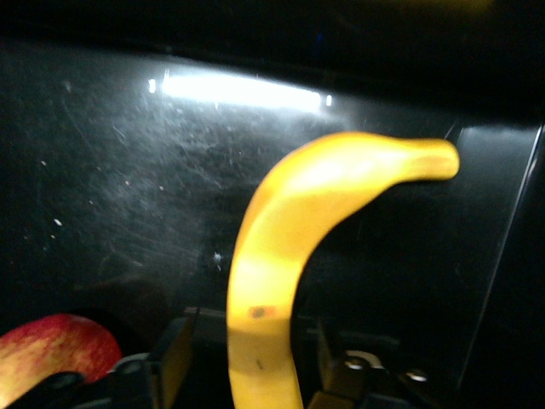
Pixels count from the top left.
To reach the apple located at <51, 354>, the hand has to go left.
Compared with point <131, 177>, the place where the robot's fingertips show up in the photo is lower.
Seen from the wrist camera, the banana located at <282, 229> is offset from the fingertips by 13mm right.
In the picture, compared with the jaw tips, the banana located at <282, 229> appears higher.
